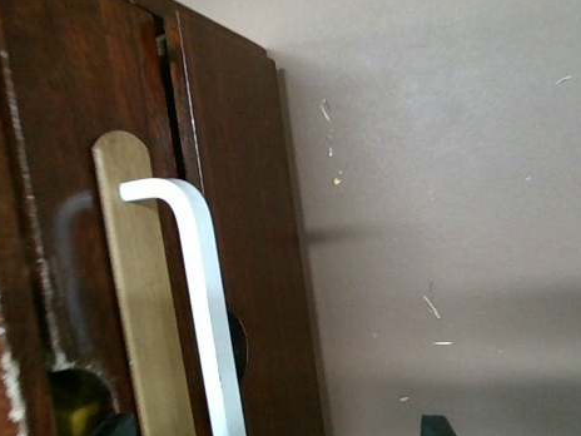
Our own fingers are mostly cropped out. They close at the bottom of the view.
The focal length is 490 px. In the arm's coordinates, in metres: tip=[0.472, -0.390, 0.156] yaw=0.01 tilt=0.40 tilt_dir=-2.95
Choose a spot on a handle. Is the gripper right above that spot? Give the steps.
Handle: at (187, 203)
Going straight down, the gripper lands at: (390, 300)
Offset right in the image ≈ -0.040 m
Offset up in the image ≈ 0.074 m
Image right, in the arm's axes = (cos(yaw), sin(yaw)) = (cos(0.01), sin(0.01)) = (1.000, 0.010)
Image up, in the arm's axes = (-sin(yaw), cos(yaw)) = (-0.010, 1.000)
Move = offset right × image right + offset up × image up = -0.040 × (1.000, 0.010) + 0.074 × (-0.010, 1.000) = (-0.041, 0.074) m
Goal = tip + move = (0.472, -0.390) + (-0.041, 0.074) = (0.431, -0.316) m
Distance to move = √((-0.041)² + 0.074²) = 0.085 m
Lined up (within 0.02 m)? 0.085 ≥ 0.02, so no
